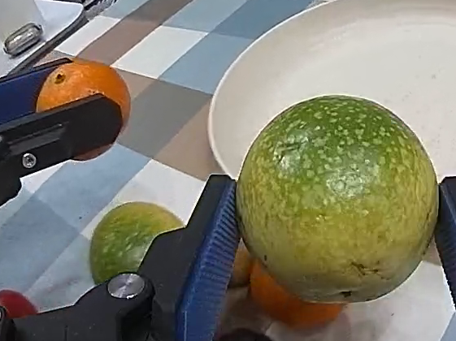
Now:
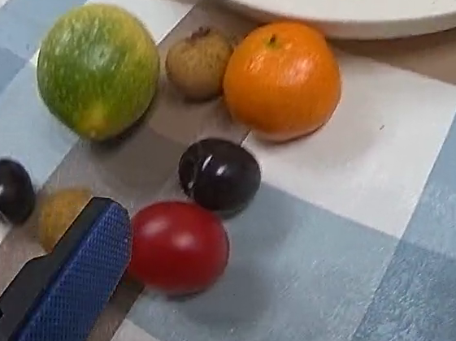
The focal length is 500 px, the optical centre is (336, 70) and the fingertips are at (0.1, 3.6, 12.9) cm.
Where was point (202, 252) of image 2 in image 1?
out of view
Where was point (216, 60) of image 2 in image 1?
[245, 250]
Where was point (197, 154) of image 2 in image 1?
out of view
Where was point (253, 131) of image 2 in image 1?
[275, 321]
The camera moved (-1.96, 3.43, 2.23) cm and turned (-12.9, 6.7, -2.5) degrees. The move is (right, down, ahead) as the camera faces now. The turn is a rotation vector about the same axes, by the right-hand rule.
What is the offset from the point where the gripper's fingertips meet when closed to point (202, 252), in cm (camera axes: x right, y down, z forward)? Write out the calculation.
In image 1: out of view, so can't triangulate
Depth: about 12.8 cm
Right of the camera: about -3.7 cm
Down from the camera: about 5.0 cm
From the fingertips = (right, down, depth) - fingertips = (-3.7, 5.0, 12.8) - (0.1, 3.6, 12.9) = (-3.8, 1.4, -0.1) cm
Would closing now pinch that exact spot? maybe
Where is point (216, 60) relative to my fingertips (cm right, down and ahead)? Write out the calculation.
In image 1: (245, 250)
Lens distortion: too large to triangulate
Depth: about 18.0 cm
Right of the camera = (x - centre x) * depth / focal length = (216 - 336) * 18.0 / 500 = -4.3 cm
Down from the camera = (y - centre y) * depth / focal length = (60 - 70) * 18.0 / 500 = -0.4 cm
From the fingertips = (right, down, depth) - fingertips = (-4.3, -0.4, 18.0) - (0.1, 3.6, 12.9) = (-4.4, -4.0, 5.1) cm
Would closing now pinch that exact spot? no
